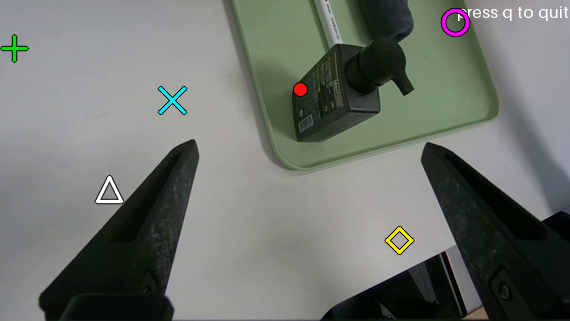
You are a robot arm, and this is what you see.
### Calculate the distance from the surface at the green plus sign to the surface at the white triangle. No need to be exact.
14 centimeters

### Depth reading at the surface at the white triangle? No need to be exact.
26 centimeters

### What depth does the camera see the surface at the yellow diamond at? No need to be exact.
36 centimeters

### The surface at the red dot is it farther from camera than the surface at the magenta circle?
no

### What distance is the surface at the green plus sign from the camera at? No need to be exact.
25 centimeters

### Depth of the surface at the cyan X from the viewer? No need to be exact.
29 centimeters

